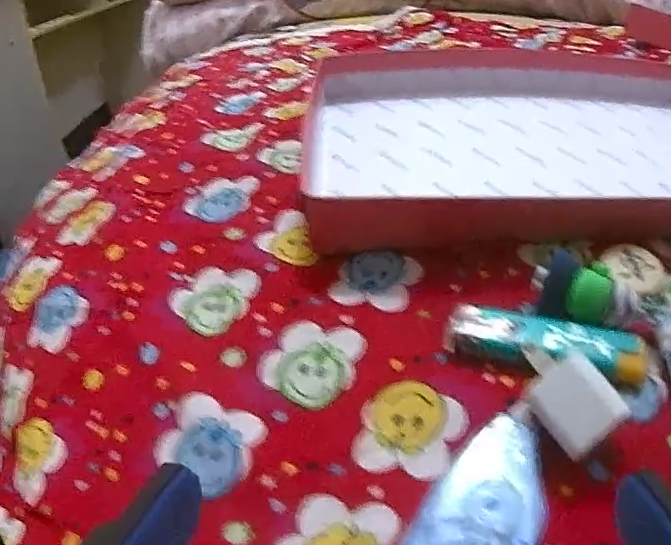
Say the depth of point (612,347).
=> 17.2 cm
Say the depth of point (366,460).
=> 16.6 cm
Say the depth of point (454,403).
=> 17.7 cm
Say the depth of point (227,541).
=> 14.8 cm
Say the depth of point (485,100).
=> 33.3 cm
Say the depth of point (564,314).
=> 19.0 cm
